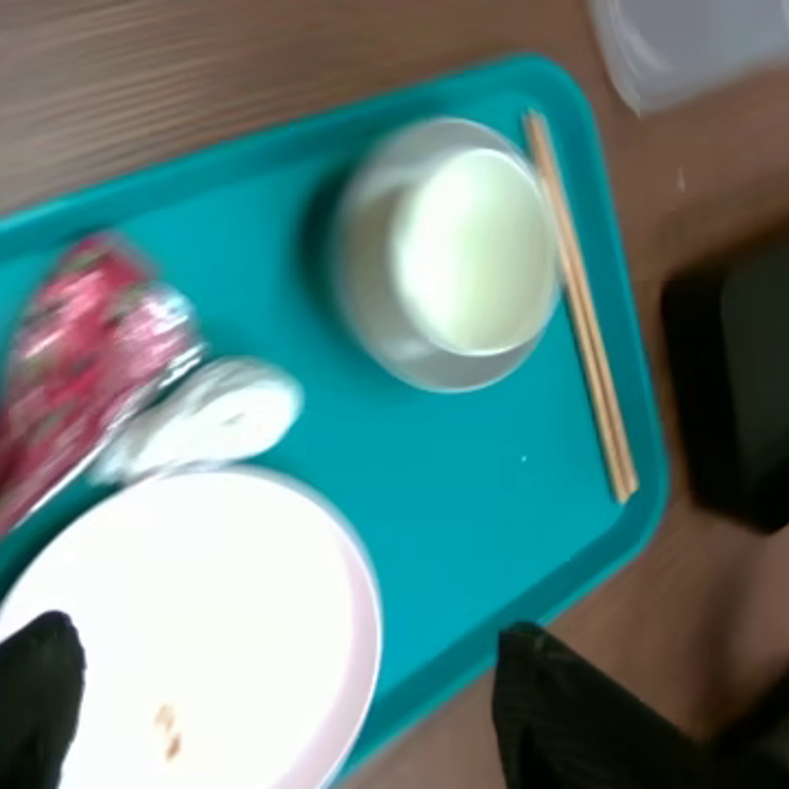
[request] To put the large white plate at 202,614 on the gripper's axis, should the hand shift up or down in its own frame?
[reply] Go down.
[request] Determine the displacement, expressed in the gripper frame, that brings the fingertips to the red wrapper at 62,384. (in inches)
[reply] Move the gripper 3.4 inches left, 1.7 inches down and 6.9 inches forward.
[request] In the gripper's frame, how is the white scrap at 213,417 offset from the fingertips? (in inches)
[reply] The TCP reaches the white scrap at 213,417 after a tool-frame translation of 1.2 inches left, 2.4 inches down and 7.1 inches forward.
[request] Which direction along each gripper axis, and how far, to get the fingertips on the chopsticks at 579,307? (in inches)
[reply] Using the gripper's own axes, the move from the fingertips to the chopsticks at 579,307 is 6.7 inches right, 2.6 inches down and 12.9 inches forward.
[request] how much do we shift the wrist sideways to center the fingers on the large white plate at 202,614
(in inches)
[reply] From here, 1.6 inches left.
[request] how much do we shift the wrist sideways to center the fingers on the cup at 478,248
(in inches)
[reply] From here, 2.8 inches right.
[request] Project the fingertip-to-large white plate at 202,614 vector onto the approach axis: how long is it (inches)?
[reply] Still 6.8 inches.
